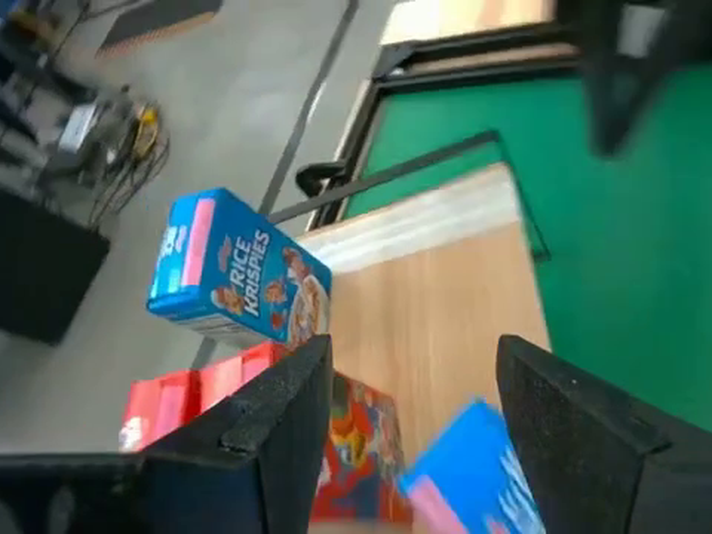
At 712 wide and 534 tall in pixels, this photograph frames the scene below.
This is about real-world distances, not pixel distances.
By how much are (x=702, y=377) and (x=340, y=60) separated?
2192 mm

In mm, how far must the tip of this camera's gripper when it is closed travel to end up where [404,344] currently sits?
206

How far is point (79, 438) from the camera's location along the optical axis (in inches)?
79.00

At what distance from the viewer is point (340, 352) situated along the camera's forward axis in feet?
1.10

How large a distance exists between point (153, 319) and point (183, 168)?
0.84 m

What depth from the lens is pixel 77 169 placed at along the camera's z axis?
2.96 metres

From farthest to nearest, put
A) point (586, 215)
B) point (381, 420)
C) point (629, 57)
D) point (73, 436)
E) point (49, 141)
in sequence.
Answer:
point (49, 141), point (73, 436), point (586, 215), point (381, 420), point (629, 57)

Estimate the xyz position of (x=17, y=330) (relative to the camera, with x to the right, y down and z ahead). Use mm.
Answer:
(-1535, 286, 2208)

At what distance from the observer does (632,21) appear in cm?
17.9

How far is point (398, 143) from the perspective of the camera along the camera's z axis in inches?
23.40

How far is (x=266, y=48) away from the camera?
2.61m

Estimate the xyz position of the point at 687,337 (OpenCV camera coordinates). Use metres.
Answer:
(0.253, 0.054, 0.356)

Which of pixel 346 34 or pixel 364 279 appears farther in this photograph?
pixel 346 34

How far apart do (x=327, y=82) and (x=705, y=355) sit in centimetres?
211.9

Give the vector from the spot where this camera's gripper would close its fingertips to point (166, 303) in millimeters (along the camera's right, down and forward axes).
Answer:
(-115, -1, 152)

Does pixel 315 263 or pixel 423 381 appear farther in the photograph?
pixel 315 263

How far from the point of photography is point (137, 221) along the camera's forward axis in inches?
98.65

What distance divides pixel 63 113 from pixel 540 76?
3664 mm

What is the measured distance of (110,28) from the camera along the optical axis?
12.917 ft

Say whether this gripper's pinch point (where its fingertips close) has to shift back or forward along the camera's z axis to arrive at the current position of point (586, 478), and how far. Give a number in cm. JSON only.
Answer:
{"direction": "back", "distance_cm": 4.1}

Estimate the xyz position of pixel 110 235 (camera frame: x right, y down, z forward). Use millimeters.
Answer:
(-1301, -168, 2584)

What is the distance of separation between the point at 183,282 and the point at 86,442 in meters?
2.10

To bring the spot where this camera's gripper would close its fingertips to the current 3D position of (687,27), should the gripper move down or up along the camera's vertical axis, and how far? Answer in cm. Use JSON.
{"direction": "up", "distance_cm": 10.8}

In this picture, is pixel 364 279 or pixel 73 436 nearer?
pixel 364 279

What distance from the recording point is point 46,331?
2.30m

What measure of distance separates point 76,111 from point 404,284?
3.56 m

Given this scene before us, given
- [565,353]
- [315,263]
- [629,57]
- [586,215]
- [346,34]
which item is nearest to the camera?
[629,57]
